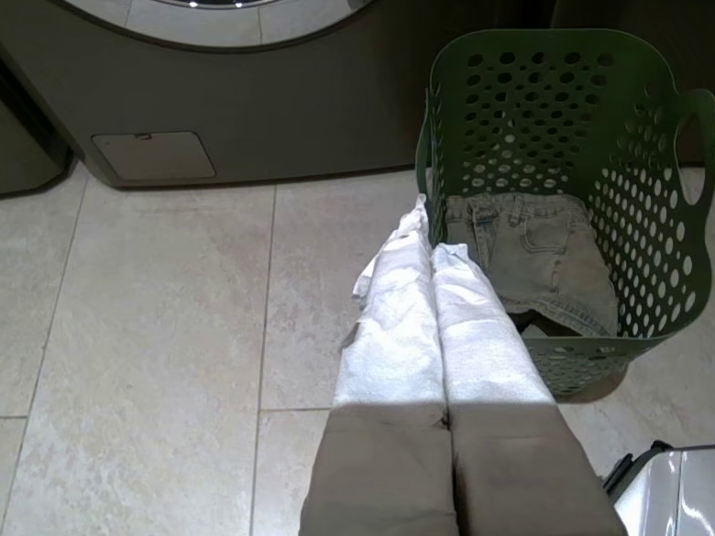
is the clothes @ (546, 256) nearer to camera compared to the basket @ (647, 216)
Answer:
no
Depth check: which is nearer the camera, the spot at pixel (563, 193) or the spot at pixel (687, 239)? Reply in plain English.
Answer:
The nearer one is the spot at pixel (687, 239).
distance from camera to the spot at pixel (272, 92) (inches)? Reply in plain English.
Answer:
Roughly 30.6 inches from the viewpoint.
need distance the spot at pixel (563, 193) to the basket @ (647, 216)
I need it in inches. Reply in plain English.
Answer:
That's roughly 8.8 inches.
